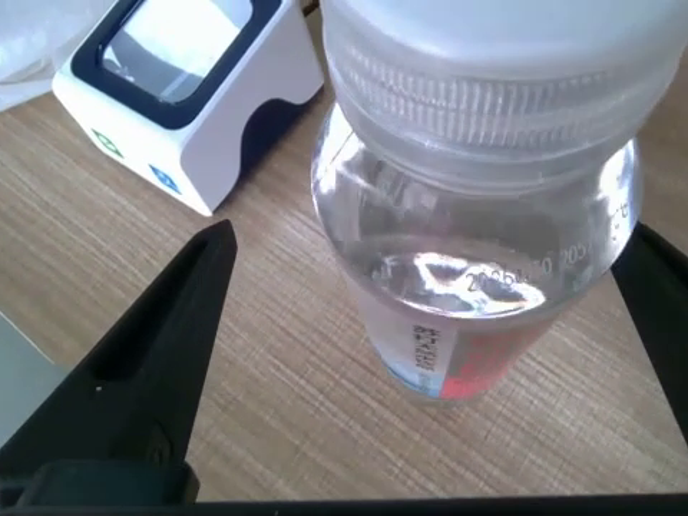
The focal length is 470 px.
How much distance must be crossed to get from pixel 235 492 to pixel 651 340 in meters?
0.184

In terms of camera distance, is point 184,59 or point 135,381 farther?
point 184,59

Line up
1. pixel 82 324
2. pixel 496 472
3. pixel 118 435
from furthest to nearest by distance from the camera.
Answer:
pixel 82 324 > pixel 496 472 > pixel 118 435

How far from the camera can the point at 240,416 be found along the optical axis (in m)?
0.223

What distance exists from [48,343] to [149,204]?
89 millimetres

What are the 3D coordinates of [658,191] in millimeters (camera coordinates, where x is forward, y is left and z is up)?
(219, -155, 33)

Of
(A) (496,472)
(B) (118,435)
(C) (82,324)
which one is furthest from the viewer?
(C) (82,324)

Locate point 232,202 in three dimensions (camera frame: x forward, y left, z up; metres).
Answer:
(0.262, 0.061, 0.030)

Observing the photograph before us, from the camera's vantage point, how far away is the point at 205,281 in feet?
0.336

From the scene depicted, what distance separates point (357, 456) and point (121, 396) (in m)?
0.152

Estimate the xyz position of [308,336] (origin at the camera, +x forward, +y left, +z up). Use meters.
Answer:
(0.229, 0.017, -0.038)

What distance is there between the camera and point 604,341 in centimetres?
20.2

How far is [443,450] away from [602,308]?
0.097 m

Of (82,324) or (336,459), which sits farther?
(82,324)

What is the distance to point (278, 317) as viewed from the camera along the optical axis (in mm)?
235

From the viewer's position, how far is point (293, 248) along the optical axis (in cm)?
24.7

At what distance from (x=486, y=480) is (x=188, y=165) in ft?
0.630

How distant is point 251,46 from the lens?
0.219 metres

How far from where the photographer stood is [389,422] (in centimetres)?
20.9

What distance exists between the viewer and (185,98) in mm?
219

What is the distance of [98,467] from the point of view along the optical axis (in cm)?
6.3

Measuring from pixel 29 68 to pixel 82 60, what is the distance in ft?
0.229

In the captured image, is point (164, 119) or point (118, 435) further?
point (164, 119)
